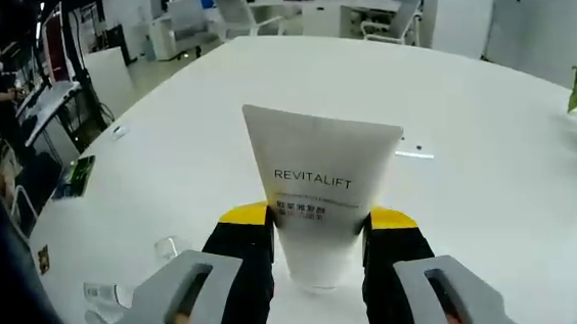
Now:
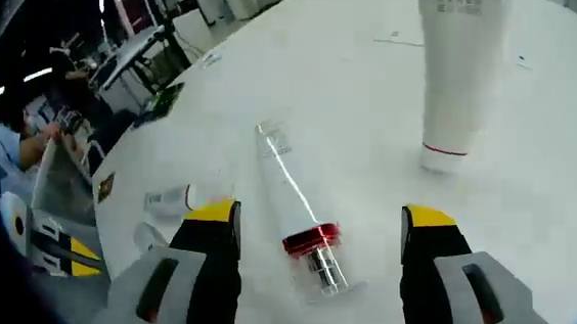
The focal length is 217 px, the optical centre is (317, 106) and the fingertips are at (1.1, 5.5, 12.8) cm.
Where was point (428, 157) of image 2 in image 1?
[304, 285]
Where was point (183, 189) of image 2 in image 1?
[112, 289]
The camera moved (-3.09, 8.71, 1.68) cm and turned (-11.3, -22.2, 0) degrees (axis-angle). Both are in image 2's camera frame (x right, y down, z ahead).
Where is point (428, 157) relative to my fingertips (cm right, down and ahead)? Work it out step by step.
Match in image 1: (304, 285)
Lens distortion: too large to triangulate
Depth: about 14.8 cm
Right of the camera: about 8.5 cm
Down from the camera: about 4.0 cm
Offset = (right, down, depth) - fingertips = (8.5, 4.0, 14.8) - (1.1, 5.5, 12.8) = (7.4, -1.5, 2.0) cm
Would closing now pinch that exact spot? no
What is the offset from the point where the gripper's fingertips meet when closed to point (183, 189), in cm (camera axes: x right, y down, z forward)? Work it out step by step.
Match in image 1: (112, 289)
Lens distortion: too large to triangulate
Depth: about 17.3 cm
Right of the camera: about -13.1 cm
Down from the camera: about 8.2 cm
Offset = (right, down, depth) - fingertips = (-13.1, 8.2, 17.3) - (1.1, 5.5, 12.8) = (-14.2, 2.7, 4.5) cm
Would closing now pinch that exact spot? no
